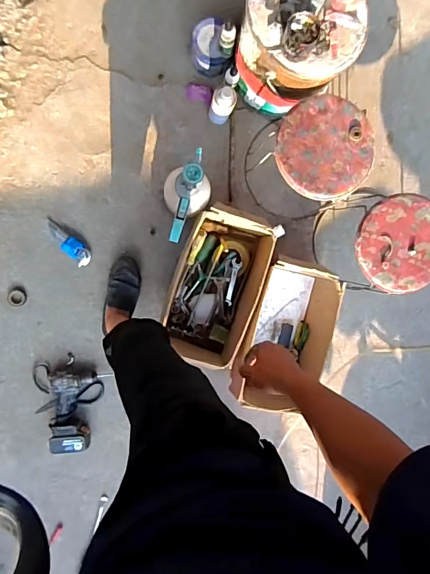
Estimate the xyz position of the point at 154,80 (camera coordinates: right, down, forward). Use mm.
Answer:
(-180, -613, 1206)

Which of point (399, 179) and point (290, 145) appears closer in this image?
point (290, 145)

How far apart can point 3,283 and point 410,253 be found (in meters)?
1.159

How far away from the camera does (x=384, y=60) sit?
49.66 inches

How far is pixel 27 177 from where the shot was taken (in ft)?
3.889

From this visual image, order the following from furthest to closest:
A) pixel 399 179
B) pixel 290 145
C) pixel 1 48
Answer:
pixel 399 179 → pixel 1 48 → pixel 290 145

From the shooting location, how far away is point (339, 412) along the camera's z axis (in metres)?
0.506

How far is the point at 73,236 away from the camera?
1223 mm

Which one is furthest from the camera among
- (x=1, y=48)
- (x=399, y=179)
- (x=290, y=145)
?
(x=399, y=179)

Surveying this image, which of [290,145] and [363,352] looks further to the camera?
[363,352]

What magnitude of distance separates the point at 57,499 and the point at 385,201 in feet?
4.338

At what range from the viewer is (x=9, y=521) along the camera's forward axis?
647 millimetres

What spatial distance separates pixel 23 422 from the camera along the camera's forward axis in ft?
4.131

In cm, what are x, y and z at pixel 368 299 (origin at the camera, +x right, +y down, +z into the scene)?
(51.0, 4.2, 135.4)

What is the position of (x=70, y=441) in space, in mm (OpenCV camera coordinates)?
(-431, 461, 1216)

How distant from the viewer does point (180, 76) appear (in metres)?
1.215

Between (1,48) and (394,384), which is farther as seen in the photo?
(394,384)

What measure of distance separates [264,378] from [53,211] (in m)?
0.887

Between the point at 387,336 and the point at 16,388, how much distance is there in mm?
1208

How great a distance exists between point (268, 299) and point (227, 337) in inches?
7.17

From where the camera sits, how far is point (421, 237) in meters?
1.067

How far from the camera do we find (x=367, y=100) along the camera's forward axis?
1.283 m

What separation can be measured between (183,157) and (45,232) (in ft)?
1.543
